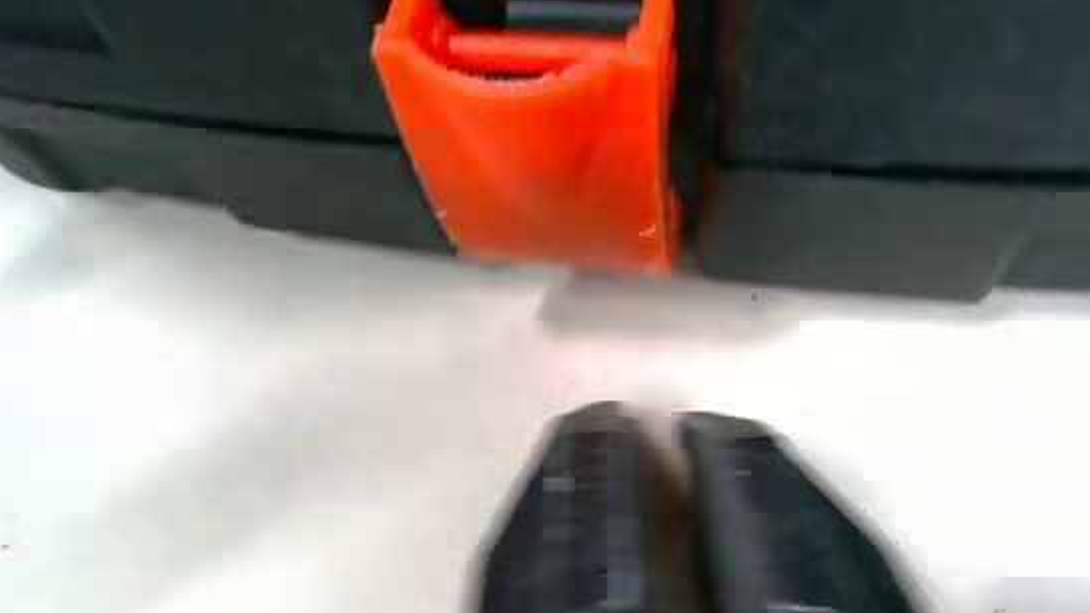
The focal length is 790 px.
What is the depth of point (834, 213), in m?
0.094
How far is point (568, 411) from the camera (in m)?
0.112
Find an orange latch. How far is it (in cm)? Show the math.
Position in the image: (533, 121)
Endpoints: (395, 121), (668, 128)
Span in the image = √((668 - 395)² + (128 - 121)²) = 273 px
Real span ≈ 2.9 cm
Depth = focal length · real span / span in the image = 790 · 2.9 / 273 = 8.4 cm
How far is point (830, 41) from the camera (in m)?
0.076
